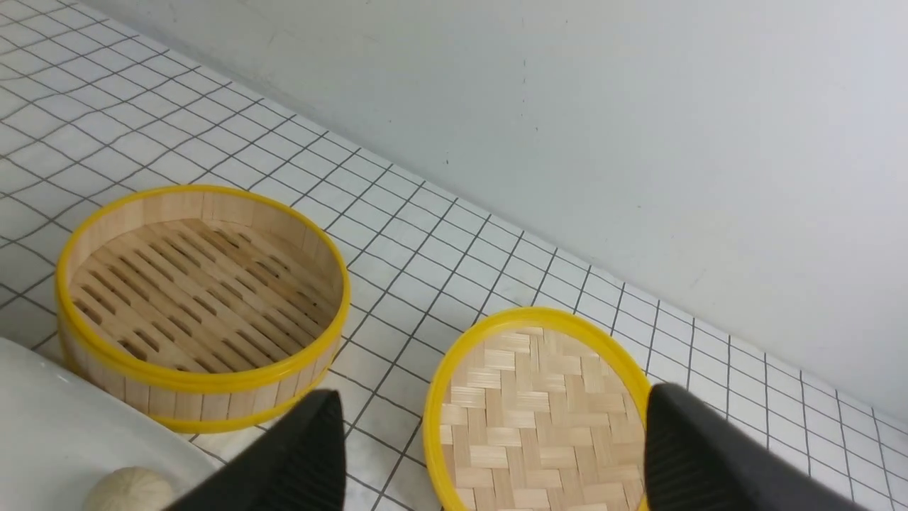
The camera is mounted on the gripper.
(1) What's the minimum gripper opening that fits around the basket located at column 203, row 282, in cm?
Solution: 22.9 cm
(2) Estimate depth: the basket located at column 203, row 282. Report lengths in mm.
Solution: 570 mm
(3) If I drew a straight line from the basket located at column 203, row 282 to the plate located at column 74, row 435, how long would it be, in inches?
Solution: 6.3 in
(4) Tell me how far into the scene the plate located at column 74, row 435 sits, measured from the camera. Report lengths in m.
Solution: 0.458 m
